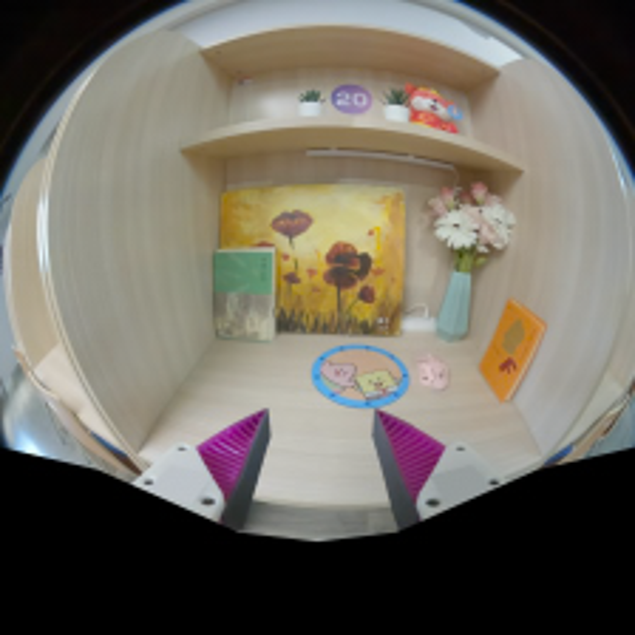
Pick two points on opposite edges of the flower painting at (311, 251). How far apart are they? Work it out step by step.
Physical size: about 38.6 cm
Endpoints: (311, 185), (311, 330)
Size in the image = 330 - 185 = 145 px
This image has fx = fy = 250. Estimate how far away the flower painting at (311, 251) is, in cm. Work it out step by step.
Distance from the camera = focal length * physical size / size in the image = 250 * 38.6 / 145 = 66.6 cm
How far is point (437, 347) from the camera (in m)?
0.61
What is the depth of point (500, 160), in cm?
32.5
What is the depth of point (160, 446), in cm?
32.3
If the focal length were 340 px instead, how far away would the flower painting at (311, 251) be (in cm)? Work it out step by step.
Distance from the camera = focal length * physical size / size in the image = 340 * 38.6 / 145 = 90.5 cm
